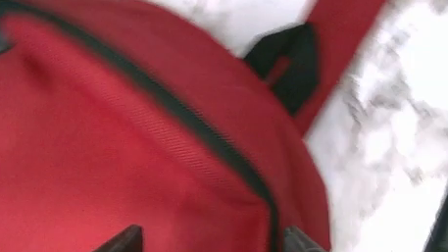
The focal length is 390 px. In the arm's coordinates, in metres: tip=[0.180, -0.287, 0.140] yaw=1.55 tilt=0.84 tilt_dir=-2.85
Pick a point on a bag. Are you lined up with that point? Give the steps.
Bag: at (76, 119)
Where the gripper would land, going straight down: (232, 220)
Gap right in the picture ≈ -0.086 m
Gap up in the picture ≈ 0.048 m
Picture right, in the arm's axes = (cos(yaw), sin(yaw)) = (cos(1.55), sin(1.55)) = (0.021, 1.000)
Picture up, in the arm's axes = (-sin(yaw), cos(yaw)) = (-1.000, 0.021)
Move = gap right × picture right + gap up × picture up = -0.086 × (0.021, 1.000) + 0.048 × (-1.000, 0.021) = (-0.050, -0.085) m
Goal = tip + move = (0.180, -0.287) + (-0.050, -0.085) = (0.130, -0.372) m
Distance to move = √((-0.050)² + (-0.085)²) = 0.099 m
Lined up (within 0.02 m)? 0.099 ≥ 0.02, so no
